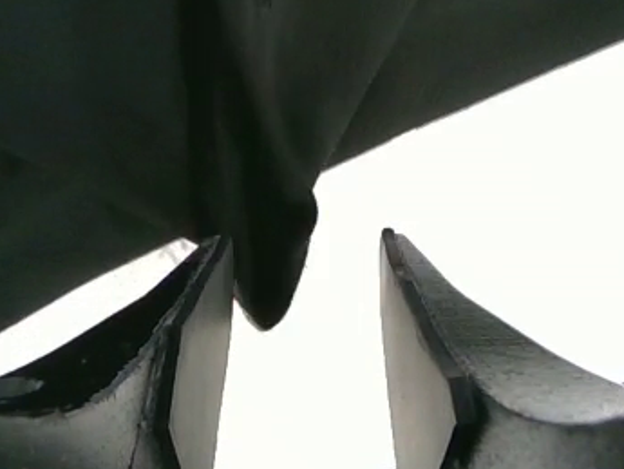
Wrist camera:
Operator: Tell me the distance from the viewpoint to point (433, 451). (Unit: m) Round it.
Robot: 0.09 meters
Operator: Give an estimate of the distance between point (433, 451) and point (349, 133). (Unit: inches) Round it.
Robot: 4 inches
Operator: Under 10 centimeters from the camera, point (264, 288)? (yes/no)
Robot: No
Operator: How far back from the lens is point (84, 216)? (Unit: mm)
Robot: 162 millimeters
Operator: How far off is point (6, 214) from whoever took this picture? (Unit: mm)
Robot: 157 millimeters
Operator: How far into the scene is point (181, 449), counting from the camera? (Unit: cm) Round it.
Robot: 9 centimeters
